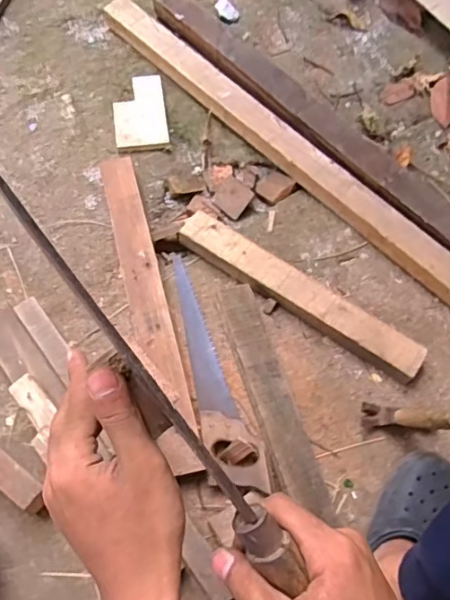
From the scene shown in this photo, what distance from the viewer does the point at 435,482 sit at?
0.762 metres

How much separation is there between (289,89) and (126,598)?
992mm

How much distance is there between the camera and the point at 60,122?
1074 millimetres

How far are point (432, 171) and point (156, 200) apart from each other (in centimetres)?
53.5

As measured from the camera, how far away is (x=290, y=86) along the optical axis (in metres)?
1.077

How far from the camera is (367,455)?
33.15 inches

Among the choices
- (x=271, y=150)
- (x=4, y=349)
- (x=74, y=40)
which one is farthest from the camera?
(x=74, y=40)

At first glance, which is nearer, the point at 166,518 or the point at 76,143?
the point at 166,518

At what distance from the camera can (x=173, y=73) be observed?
111.3 cm

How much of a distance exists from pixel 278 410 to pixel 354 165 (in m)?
0.483

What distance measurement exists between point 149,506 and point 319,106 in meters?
0.937

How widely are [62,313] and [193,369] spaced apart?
0.802ft

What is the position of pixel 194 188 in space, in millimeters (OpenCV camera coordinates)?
(-59, -209, 1042)

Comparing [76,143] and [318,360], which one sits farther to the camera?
[76,143]

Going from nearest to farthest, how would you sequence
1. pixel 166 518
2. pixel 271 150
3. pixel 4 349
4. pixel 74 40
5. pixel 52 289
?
pixel 166 518 < pixel 4 349 < pixel 52 289 < pixel 271 150 < pixel 74 40

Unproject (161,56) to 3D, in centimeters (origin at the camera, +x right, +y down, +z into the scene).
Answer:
(-12.7, -48.4, 111.7)

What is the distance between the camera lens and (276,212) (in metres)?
1.018

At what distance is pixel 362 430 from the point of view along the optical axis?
33.61 inches

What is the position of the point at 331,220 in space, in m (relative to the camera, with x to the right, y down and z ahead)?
(0.195, -0.145, 1.015)

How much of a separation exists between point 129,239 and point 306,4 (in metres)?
0.702

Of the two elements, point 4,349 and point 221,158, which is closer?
point 4,349

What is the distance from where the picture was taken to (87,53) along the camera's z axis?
1.158 metres

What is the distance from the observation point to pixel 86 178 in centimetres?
103.0
